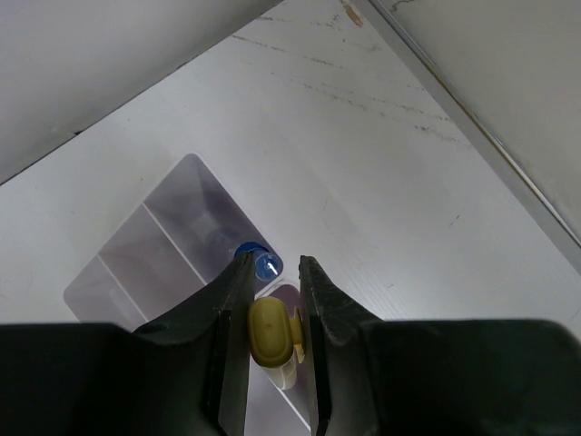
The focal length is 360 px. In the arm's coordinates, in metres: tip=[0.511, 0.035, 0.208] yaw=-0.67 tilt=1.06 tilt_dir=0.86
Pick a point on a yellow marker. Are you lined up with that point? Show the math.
Yellow marker: pixel (269, 332)
Where the gripper would land if lowered straight down: (276, 268)
Gap right in the picture ≈ -0.004 m
Gap up in the picture ≈ -0.026 m
Picture right, in the arm's axes = (cos(yaw), sin(yaw)) = (cos(-0.67), sin(-0.67)) = (0.784, -0.621)
Picture up, in the arm's axes = (-sin(yaw), cos(yaw)) = (0.621, 0.784)
Move = gap right × picture right + gap up × picture up = -0.004 × (0.784, -0.621) + (-0.026) × (0.621, 0.784) = (-0.019, -0.018) m
Target = tip + move = (0.511, 0.035) + (-0.019, -0.018) = (0.492, 0.017) m
Distance to move = √((-0.019)² + (-0.018)²) = 0.026 m
Lined up (within 0.02 m)? 0.026 ≥ 0.02, so no
